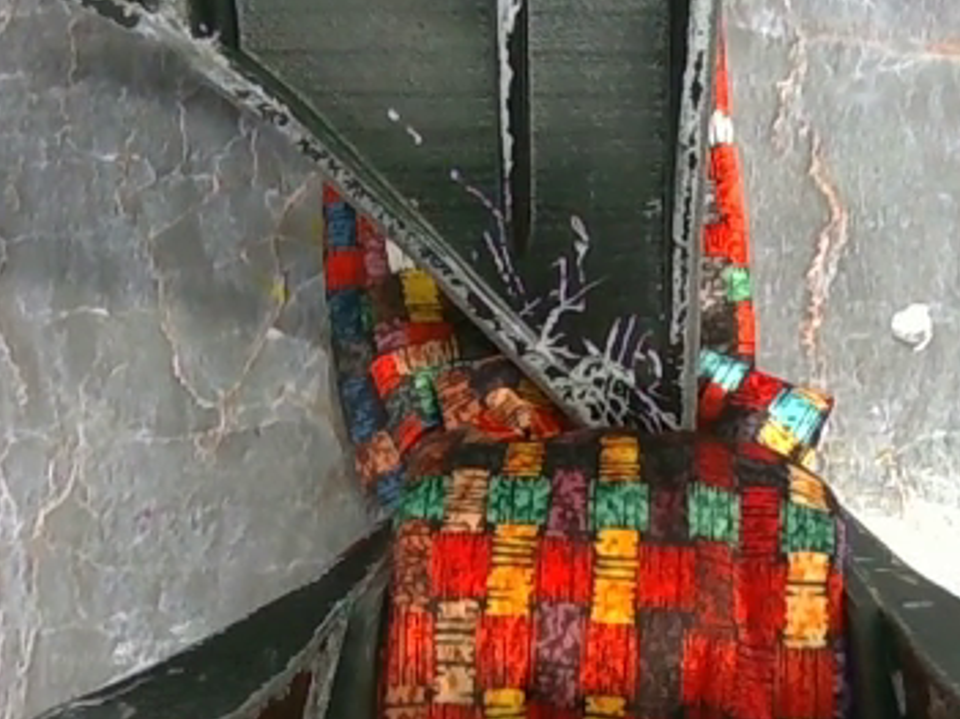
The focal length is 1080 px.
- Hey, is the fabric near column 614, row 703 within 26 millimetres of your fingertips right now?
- No
